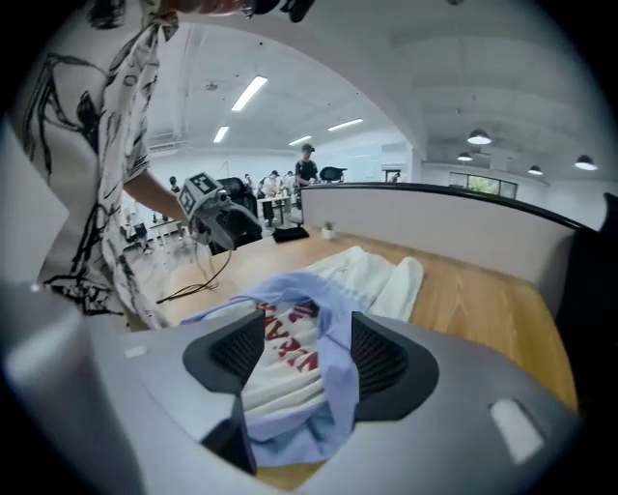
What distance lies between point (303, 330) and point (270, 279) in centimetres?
17.0

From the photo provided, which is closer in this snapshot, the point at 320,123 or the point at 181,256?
the point at 181,256

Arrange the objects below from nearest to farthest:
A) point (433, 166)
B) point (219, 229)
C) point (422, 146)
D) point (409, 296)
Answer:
point (219, 229) → point (409, 296) → point (422, 146) → point (433, 166)

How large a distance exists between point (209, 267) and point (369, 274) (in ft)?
1.929

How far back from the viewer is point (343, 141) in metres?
4.813

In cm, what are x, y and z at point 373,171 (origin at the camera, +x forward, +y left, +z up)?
(449.4, -219.3, 239.1)

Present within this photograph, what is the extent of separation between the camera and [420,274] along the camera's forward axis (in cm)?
38.5

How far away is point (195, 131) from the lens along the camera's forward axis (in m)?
3.332

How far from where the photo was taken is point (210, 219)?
277 mm

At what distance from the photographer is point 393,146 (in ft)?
12.746

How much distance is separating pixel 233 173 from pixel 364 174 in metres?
4.799

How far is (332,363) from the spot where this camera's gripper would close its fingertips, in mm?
147

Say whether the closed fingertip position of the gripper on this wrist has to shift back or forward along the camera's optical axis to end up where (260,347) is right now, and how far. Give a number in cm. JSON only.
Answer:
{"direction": "back", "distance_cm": 2.7}

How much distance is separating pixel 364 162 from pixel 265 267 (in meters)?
5.408

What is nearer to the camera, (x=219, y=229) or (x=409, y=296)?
(x=219, y=229)

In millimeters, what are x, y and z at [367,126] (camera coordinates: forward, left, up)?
(4015, -1983, 3918)

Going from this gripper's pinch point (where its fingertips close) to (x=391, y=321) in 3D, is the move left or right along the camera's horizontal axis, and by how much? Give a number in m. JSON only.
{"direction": "right", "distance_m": 0.054}

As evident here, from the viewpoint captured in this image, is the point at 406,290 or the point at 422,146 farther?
the point at 422,146

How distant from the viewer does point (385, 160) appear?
13.932 ft

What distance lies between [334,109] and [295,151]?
107.47 inches

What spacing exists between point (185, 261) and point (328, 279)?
319.2 centimetres

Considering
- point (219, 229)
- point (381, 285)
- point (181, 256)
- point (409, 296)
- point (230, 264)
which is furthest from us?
point (181, 256)

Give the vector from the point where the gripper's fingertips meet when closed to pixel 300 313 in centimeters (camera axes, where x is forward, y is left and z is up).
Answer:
(18.7, 1.1, -10.1)

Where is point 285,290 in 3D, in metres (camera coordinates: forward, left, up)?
(0.352, 0.059, -0.122)

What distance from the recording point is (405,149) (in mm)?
3676

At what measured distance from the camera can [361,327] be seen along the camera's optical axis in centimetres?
7.5

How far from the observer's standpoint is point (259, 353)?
7.7 centimetres
